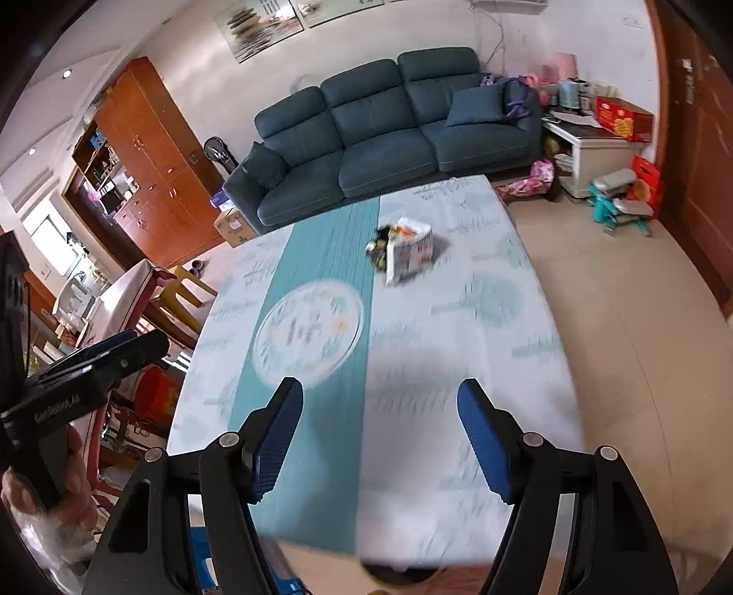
### Please identify which of pixel (388, 403) and pixel (143, 281) is nearest the camera.
Pixel (388, 403)

### Please identify which of pixel (308, 400) and pixel (317, 337) is nearest the camera.
Pixel (308, 400)

### Please identify which of pixel (558, 386) and pixel (524, 200) is nearest the camera.
Pixel (558, 386)

### Give me the depth of pixel (566, 195). Write numbers in words.
One hundred thirty-two centimetres

